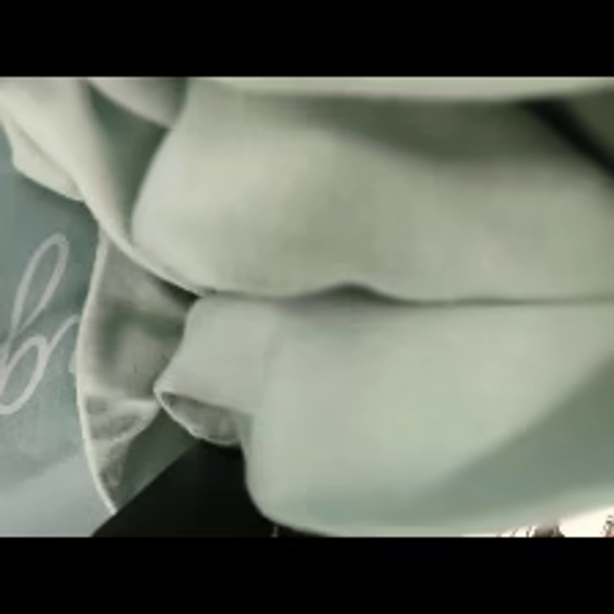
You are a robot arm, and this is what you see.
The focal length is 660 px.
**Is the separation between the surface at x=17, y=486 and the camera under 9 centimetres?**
no

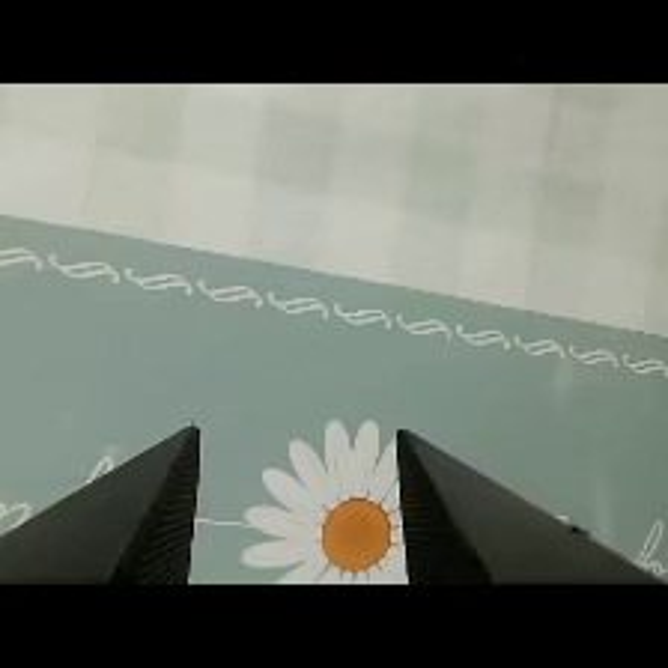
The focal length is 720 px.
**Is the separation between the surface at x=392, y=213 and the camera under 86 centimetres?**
yes

